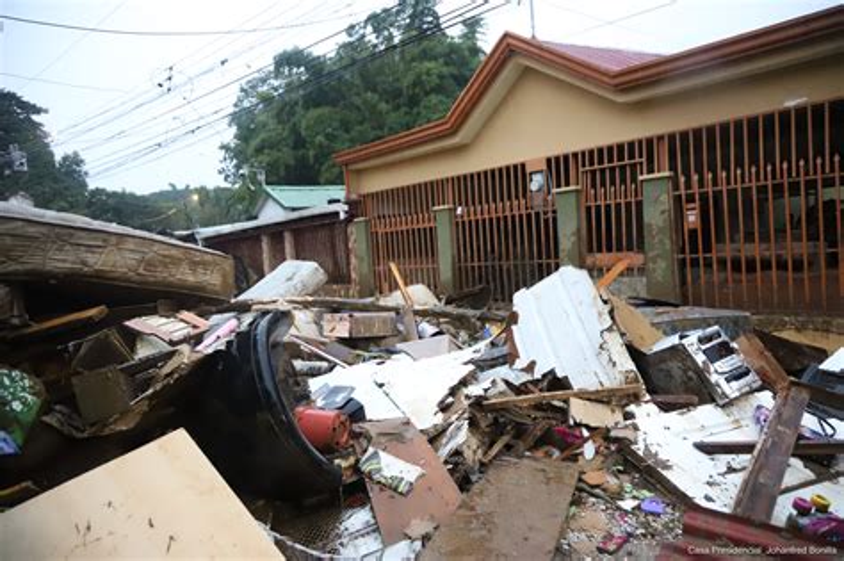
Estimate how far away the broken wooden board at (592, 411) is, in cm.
358.4
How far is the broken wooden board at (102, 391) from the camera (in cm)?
225.8
